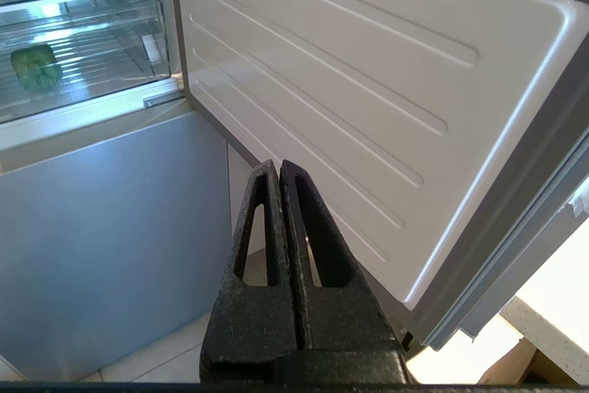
> To place the green bell pepper at the horizontal centre of the image, should we move it left or right?
right
> Is the green bell pepper more than 3 centimeters in width?
yes
